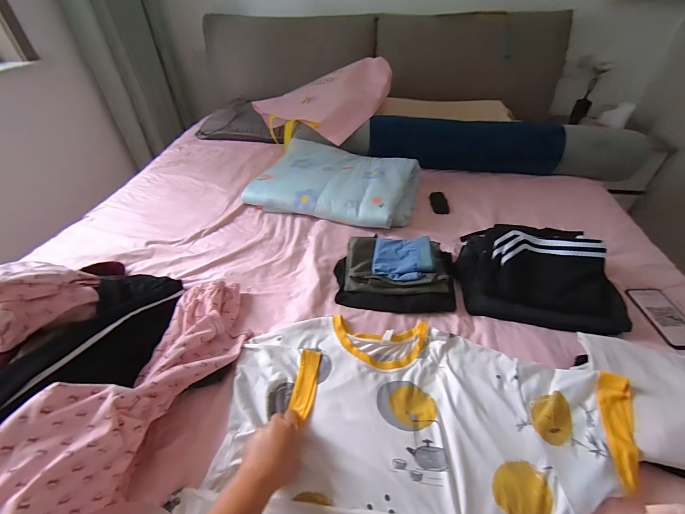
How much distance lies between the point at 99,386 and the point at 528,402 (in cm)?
69.6

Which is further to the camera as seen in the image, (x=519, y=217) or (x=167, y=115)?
(x=167, y=115)

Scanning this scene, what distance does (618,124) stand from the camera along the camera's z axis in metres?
1.58

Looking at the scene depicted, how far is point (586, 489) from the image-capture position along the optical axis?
0.46 meters

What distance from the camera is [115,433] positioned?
17.51 inches

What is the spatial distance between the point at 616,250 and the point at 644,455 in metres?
0.59

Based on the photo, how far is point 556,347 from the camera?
0.65 meters

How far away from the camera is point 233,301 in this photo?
72.7 cm

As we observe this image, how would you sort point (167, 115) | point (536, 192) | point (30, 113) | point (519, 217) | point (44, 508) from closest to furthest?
point (44, 508) → point (519, 217) → point (536, 192) → point (30, 113) → point (167, 115)

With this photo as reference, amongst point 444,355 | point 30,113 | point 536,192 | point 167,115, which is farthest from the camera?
point 167,115

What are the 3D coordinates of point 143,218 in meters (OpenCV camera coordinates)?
(-0.635, -0.121, 1.019)

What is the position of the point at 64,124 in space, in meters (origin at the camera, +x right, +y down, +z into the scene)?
(-1.193, -0.571, 1.371)

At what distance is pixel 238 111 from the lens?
58.68 inches

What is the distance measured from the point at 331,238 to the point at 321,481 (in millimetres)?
575

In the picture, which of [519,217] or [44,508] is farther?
[519,217]

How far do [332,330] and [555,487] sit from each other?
0.43m

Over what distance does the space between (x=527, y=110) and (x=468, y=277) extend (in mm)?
1441

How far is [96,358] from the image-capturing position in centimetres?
53.3

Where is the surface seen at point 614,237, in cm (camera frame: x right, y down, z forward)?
(77.7, -5.6, 91.2)

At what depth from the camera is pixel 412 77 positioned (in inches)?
78.99

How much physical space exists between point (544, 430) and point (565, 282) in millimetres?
326

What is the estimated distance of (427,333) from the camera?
0.68 metres

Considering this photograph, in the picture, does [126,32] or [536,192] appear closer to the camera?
[536,192]
